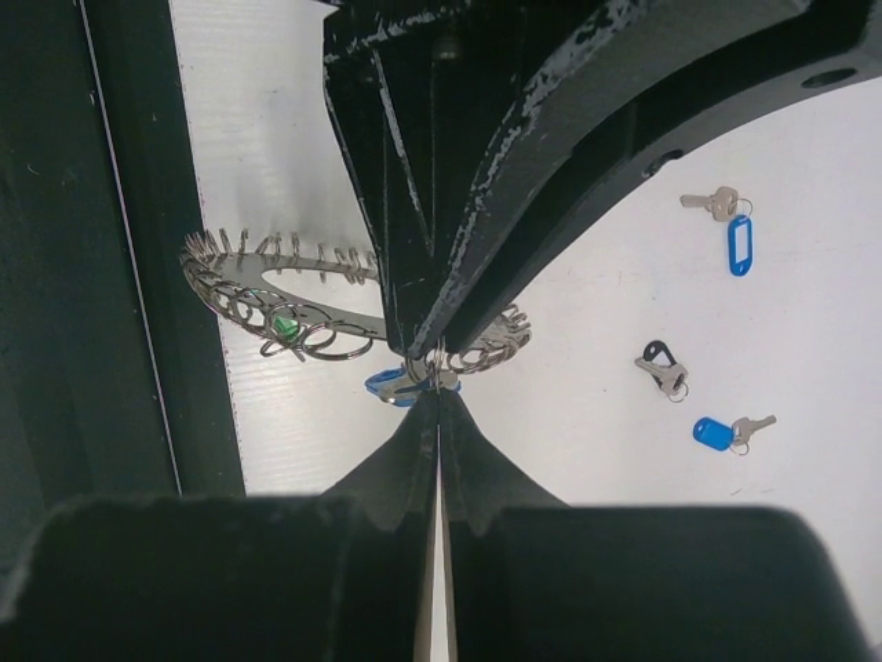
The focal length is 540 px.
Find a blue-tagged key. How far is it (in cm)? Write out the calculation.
Pixel: (742, 226)
Edges: (739, 215), (742, 276)
Apparent span = √((742 − 739)² + (276 − 215)²) = 61 px
Physical span ≈ 4.8 cm
Depth = focal length × physical span ÷ apparent span = 540 × 4.8 ÷ 61 = 42.5 cm
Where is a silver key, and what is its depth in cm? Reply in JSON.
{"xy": [721, 203], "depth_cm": 39.8}
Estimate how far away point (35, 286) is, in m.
0.259
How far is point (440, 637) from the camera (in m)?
0.103
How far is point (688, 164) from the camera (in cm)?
38.0
